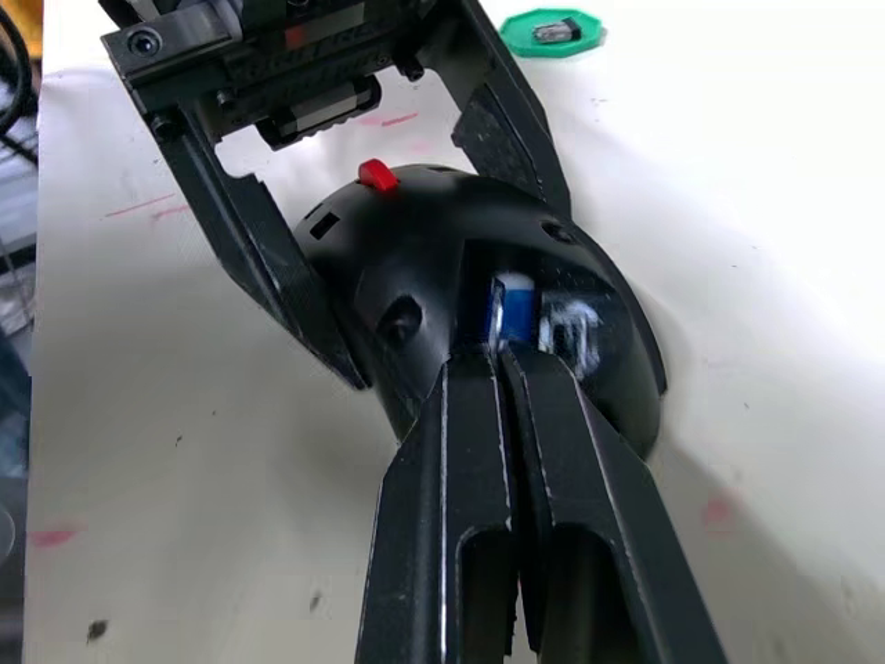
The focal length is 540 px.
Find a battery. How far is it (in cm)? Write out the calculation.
Pixel: (563, 31)
Edge pixels: (533, 34), (579, 28)
Apparent span = √((579 − 533)² + (34 − 28)²) = 46 px
Real span ≈ 2.1 cm
Depth = focal length × real span ÷ apparent span = 540 × 2.1 ÷ 46 = 24.7 cm
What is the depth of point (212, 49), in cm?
11.6
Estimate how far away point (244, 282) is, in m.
0.11
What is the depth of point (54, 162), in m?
0.23
